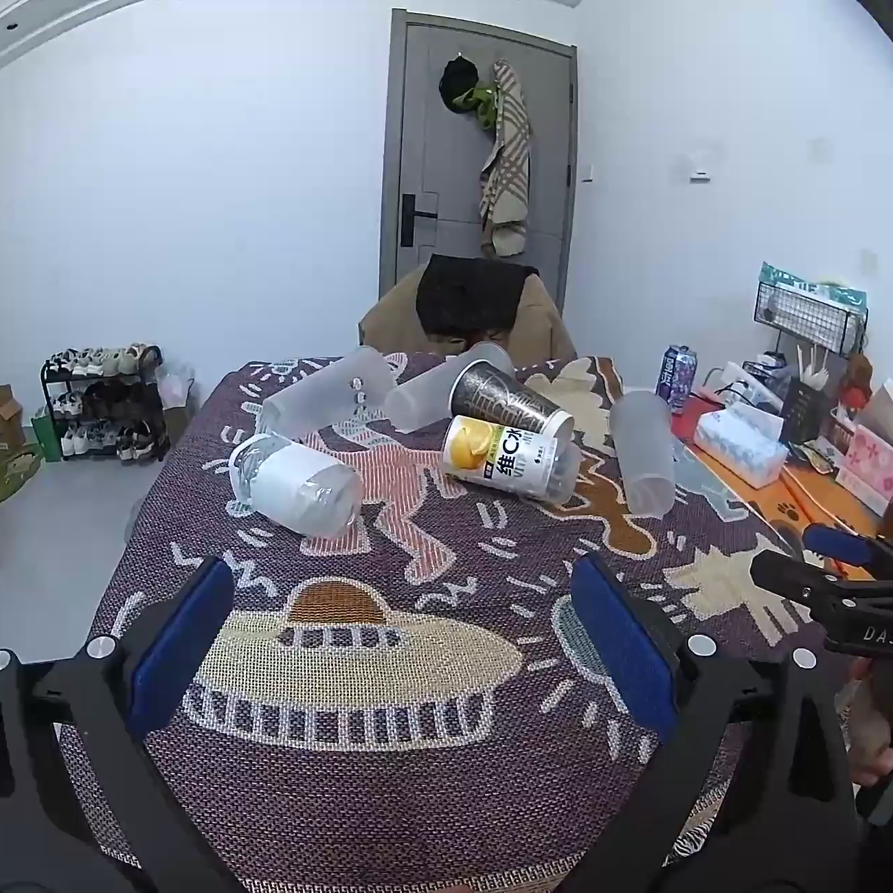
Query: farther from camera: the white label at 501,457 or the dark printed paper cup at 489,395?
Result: Probably the dark printed paper cup.
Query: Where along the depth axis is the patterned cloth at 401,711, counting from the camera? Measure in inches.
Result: The camera is 8.3 in from the patterned cloth at 401,711.
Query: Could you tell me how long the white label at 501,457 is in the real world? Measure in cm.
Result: Somewhere around 10.4 cm.
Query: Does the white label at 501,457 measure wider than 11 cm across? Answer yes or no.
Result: no
